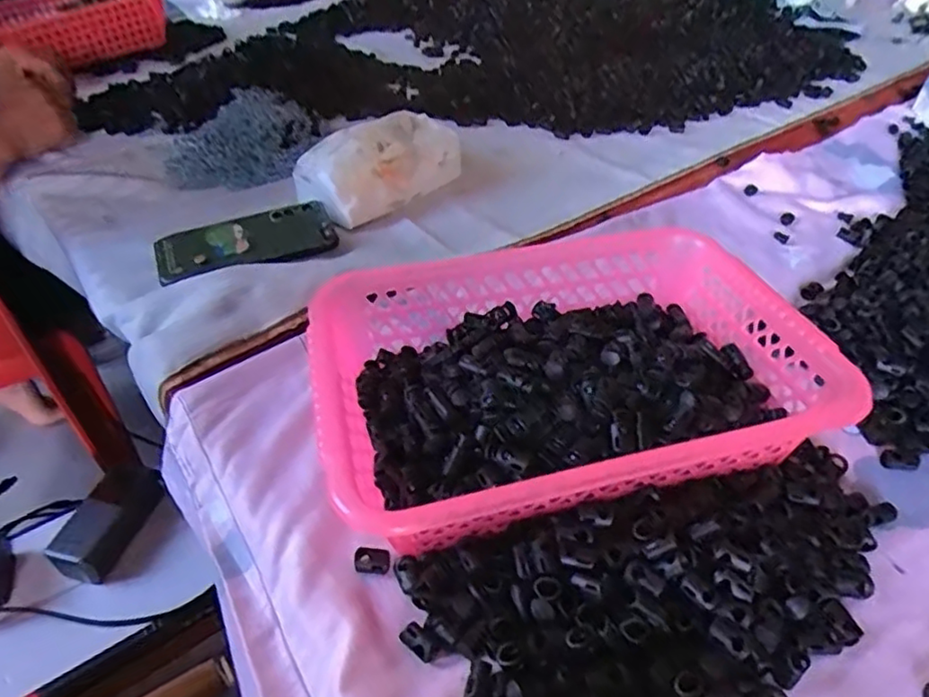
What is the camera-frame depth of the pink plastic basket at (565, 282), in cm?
42.6
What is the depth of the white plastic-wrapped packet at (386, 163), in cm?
67.3
